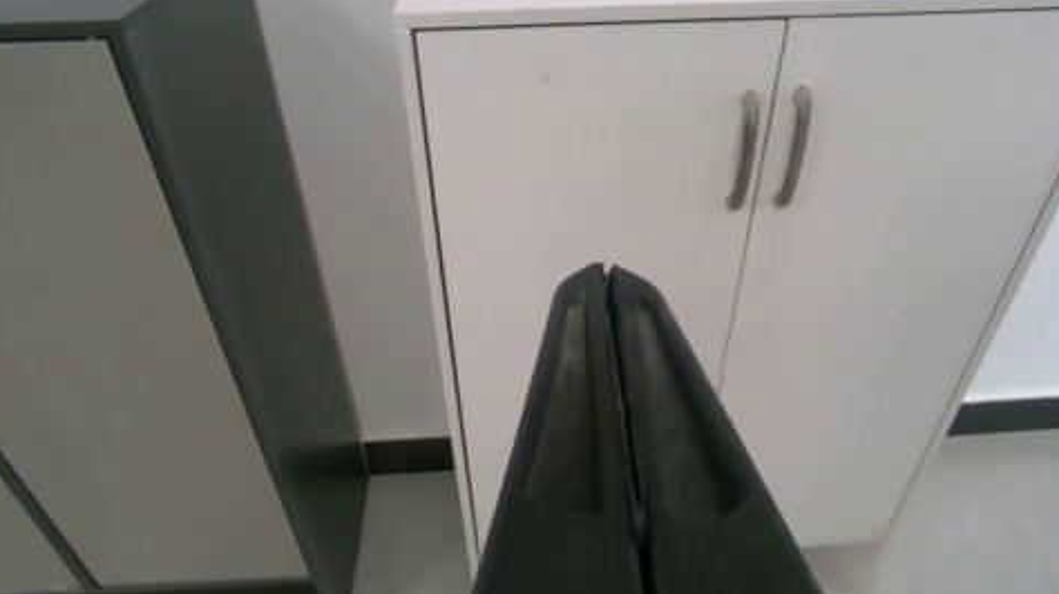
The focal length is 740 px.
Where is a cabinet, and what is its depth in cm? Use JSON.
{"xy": [774, 246], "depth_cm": 61.7}
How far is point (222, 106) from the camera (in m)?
0.638
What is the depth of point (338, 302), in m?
0.988
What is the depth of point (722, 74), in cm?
51.6
